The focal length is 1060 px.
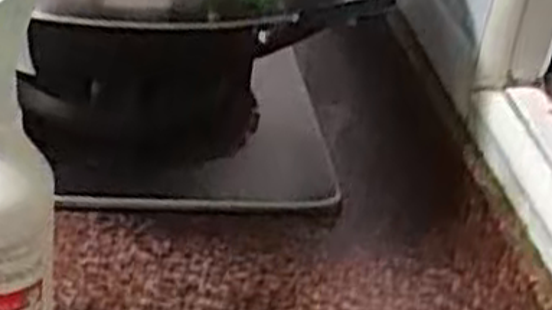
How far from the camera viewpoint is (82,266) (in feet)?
2.373

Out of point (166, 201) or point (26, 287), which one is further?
point (166, 201)

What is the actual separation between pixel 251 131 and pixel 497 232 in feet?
0.873

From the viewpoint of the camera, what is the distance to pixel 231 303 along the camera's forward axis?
711 mm

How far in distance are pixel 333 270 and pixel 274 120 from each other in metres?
0.196

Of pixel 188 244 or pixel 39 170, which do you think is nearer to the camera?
pixel 39 170

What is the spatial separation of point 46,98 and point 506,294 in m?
0.359

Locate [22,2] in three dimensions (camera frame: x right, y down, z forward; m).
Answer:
(-0.134, -0.081, 0.555)

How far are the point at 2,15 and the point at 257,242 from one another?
0.294 meters

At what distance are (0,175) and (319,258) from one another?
0.296 metres

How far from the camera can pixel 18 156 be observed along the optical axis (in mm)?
545

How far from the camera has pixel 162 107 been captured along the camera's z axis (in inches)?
30.87

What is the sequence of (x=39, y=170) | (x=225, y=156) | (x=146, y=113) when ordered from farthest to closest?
1. (x=225, y=156)
2. (x=146, y=113)
3. (x=39, y=170)

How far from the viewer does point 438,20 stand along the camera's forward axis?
0.939 m

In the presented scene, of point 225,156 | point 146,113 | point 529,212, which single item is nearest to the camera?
point 529,212

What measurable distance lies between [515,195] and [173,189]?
0.252 m

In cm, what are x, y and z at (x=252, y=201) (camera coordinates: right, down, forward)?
(-1.7, 3.5, 79.8)

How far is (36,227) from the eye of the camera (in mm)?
552

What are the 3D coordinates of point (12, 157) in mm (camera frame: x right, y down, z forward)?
(-137, 1, 545)

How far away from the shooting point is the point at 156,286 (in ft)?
2.342

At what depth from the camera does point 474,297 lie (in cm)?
74.4

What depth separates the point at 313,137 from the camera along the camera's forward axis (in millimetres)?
826

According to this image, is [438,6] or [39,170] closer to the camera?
[39,170]
